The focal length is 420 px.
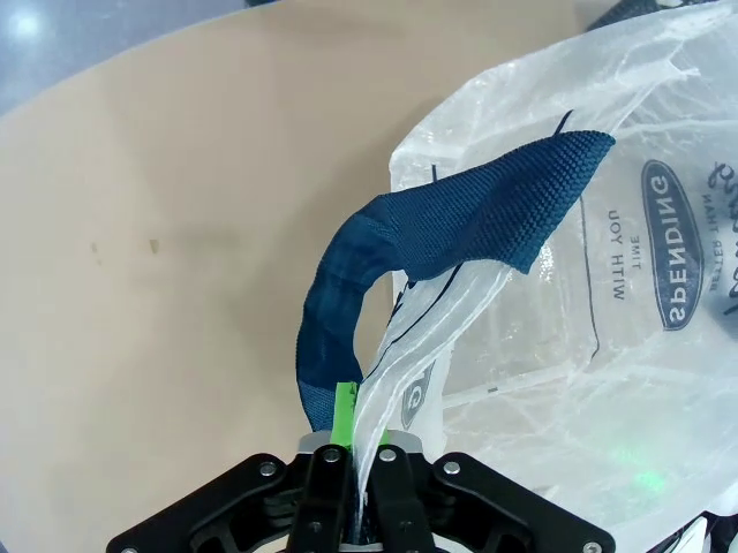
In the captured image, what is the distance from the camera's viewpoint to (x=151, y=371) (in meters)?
0.340

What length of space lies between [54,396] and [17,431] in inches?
2.75

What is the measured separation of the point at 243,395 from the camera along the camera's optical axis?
358 mm

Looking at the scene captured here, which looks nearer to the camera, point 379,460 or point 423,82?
point 379,460

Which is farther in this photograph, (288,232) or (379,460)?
(288,232)

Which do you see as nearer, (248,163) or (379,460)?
(379,460)

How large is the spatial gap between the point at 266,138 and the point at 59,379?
30.2 cm

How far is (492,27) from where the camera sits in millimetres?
357

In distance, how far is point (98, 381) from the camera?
0.328 metres

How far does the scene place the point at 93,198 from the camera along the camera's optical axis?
32.7cm

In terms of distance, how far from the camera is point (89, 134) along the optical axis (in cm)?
32.4

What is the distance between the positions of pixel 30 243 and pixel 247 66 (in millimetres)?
271

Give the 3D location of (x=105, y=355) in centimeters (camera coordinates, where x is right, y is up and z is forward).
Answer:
(-23.2, -6.4, 33.0)

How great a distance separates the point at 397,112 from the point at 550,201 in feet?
0.933

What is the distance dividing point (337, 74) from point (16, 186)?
0.337m

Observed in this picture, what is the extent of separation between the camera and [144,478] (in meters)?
0.334

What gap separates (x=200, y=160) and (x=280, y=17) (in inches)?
6.28

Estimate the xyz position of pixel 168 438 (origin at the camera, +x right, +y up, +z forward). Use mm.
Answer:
(-176, -141, 341)

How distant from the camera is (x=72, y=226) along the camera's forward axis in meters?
0.322

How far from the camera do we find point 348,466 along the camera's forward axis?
0.328 feet

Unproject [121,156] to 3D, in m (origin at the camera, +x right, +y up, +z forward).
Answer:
(-0.220, 0.120, 0.332)
